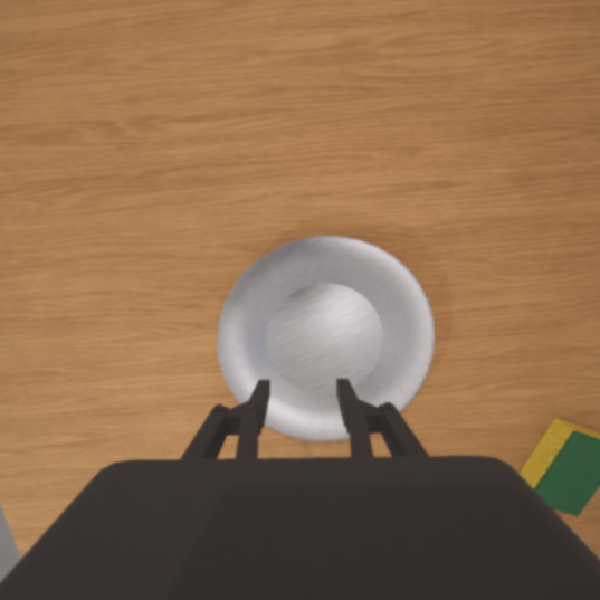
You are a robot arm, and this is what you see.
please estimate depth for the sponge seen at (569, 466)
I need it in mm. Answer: I'd estimate 288 millimetres.
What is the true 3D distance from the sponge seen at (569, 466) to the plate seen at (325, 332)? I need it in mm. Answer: It's about 289 millimetres.
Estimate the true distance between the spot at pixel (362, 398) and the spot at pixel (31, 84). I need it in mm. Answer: 404 millimetres or so.
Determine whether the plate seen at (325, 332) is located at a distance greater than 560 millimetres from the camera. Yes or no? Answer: no
